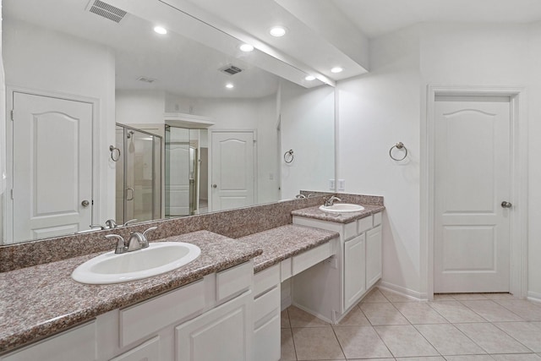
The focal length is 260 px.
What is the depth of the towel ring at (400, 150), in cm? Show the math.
Edge pixels: (390, 158), (406, 147)
Physical size ≈ 18.7 cm
Size in the image = √((406 - 390)² + (158 - 147)²) = 19 px
Distance = focal length · physical size / size in the image = 260 · 18.7 / 19 = 255.9 cm
